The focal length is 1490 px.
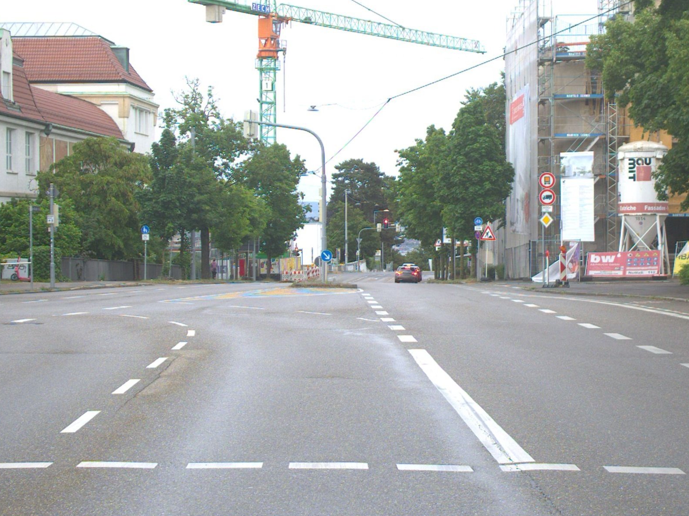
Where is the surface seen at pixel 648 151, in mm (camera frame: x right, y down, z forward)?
(14443, -5023, 70597)

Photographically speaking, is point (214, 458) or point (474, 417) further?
point (474, 417)

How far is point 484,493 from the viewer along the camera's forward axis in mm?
9043

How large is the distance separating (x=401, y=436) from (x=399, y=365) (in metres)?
6.49

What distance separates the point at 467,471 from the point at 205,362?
8854 mm

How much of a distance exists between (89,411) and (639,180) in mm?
60218

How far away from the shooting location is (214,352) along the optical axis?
1980cm

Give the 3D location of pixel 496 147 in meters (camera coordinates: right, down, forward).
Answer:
(7.74, -5.58, 75.63)

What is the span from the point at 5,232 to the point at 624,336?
48.5 metres

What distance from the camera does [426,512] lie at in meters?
8.32

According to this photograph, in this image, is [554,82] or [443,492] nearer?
[443,492]

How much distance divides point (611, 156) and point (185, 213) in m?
22.2

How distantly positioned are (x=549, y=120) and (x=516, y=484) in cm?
6810

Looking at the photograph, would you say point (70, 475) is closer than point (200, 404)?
Yes

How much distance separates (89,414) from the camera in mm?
12952

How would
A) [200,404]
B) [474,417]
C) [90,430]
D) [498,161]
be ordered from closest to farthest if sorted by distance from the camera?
1. [90,430]
2. [474,417]
3. [200,404]
4. [498,161]

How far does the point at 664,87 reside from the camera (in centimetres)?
4641

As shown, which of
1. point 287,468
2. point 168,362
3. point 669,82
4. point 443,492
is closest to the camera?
point 443,492

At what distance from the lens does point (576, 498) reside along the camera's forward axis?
875cm

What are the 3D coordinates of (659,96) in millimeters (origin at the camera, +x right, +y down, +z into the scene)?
(9873, -5037, 46548)

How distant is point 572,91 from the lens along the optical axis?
77608mm

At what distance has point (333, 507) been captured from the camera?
8361 mm

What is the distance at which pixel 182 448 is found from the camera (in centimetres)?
1087
